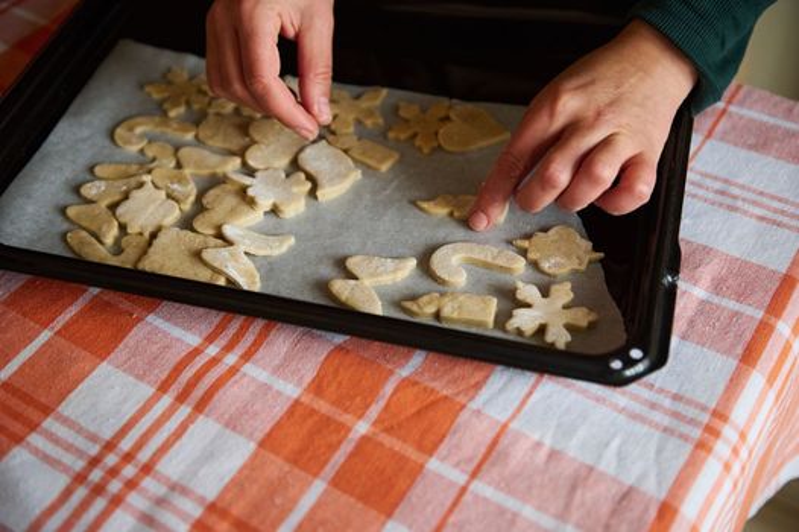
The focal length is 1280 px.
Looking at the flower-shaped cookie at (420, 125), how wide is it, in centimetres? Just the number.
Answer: 5.2
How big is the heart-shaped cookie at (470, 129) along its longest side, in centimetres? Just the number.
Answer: 5.3
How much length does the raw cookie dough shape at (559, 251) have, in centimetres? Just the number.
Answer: 6.6
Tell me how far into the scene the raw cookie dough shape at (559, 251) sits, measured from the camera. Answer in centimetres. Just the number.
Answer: 93.8
